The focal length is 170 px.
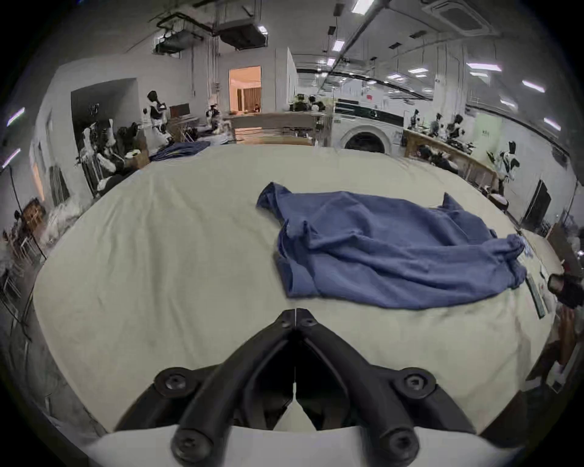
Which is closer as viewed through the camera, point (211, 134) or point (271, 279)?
point (271, 279)

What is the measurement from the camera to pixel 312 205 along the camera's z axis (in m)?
0.318

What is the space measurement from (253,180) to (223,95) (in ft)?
21.534

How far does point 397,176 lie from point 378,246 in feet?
1.570

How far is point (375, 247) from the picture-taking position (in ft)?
0.757

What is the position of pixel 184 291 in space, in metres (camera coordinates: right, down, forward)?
(-0.139, 0.074, 0.188)

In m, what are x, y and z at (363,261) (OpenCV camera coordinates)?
(0.096, 0.037, 0.222)

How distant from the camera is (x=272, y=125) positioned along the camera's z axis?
1.255 m

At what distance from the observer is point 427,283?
0.640ft

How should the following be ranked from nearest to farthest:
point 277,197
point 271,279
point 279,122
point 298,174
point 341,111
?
point 271,279
point 277,197
point 298,174
point 341,111
point 279,122

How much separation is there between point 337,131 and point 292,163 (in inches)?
33.15

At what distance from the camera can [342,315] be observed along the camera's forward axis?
0.178 m

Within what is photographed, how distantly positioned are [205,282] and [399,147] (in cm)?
157.3

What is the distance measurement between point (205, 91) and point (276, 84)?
91.93 inches

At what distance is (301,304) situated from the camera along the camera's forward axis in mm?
188

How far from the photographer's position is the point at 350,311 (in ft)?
0.594

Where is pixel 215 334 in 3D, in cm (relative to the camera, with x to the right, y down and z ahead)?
(-8.3, 10.8, 15.4)

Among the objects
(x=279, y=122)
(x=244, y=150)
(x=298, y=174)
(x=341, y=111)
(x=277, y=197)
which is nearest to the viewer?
(x=277, y=197)

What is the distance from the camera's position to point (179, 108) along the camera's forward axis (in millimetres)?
3323

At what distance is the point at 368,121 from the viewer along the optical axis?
3.408 ft

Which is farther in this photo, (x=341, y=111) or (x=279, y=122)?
(x=279, y=122)

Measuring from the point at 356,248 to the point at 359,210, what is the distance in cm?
10.0

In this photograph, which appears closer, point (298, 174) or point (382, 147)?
point (298, 174)
